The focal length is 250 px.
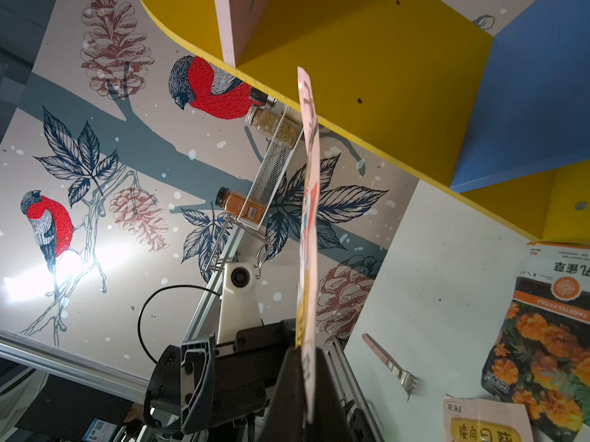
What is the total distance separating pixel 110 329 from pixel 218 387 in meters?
0.594

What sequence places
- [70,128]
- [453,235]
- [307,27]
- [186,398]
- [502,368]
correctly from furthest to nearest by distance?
[70,128] > [453,235] > [502,368] > [307,27] > [186,398]

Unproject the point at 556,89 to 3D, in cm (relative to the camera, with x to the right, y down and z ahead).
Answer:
(20.8, -9.7, 18.9)

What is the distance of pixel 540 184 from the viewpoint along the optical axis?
0.943 feet

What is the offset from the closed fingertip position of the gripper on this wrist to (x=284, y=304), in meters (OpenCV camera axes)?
(-0.030, 0.163, 0.592)

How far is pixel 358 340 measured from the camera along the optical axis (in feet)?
1.916

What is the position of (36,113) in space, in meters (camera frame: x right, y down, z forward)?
(-0.606, -0.235, 0.598)

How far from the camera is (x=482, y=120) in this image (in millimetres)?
257

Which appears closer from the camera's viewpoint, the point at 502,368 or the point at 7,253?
the point at 502,368

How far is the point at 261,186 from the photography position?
1.899 feet

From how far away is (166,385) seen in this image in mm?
283

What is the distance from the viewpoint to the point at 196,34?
236 mm

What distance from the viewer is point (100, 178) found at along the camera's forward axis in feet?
2.041

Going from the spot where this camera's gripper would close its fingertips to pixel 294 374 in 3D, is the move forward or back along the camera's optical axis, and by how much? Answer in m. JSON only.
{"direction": "back", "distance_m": 0.017}

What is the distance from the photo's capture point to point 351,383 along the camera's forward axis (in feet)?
1.783

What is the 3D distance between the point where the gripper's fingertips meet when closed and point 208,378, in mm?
127

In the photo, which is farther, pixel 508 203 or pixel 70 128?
pixel 70 128

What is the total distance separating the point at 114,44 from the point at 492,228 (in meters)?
0.859

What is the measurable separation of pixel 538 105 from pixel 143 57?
2.454ft

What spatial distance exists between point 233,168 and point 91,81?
375mm

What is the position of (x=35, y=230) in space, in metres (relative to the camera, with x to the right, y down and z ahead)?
(-0.624, 0.020, 0.617)

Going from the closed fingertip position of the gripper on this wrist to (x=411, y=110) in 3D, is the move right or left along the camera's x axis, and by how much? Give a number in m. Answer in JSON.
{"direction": "right", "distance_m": 0.125}

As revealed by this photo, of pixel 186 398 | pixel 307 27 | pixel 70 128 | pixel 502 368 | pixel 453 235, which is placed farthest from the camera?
pixel 70 128

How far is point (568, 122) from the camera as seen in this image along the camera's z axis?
170mm
